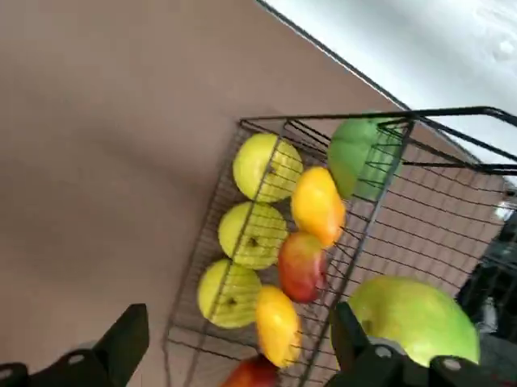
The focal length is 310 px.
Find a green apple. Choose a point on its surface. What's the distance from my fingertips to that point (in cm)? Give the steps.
Where the fingertips would meet: pixel (242, 304), depth ≈ 15.6 cm
Green apple: pixel (280, 173), depth ≈ 47.6 cm
Ahead = object depth - fingertip depth = 47.6 - 15.6 = 32.0 cm
Right of the fingertips ≈ 4.1 cm
Down from the fingertips ≈ -8.7 cm
Distance = √(ahead² + right² + down²) = √(32.0² + 4.1² + (-8.7)²) = 33.4 cm
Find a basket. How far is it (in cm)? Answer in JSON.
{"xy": [428, 225], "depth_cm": 62.6}
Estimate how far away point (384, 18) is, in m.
0.573
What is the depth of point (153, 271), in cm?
56.9
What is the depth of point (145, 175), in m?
0.549
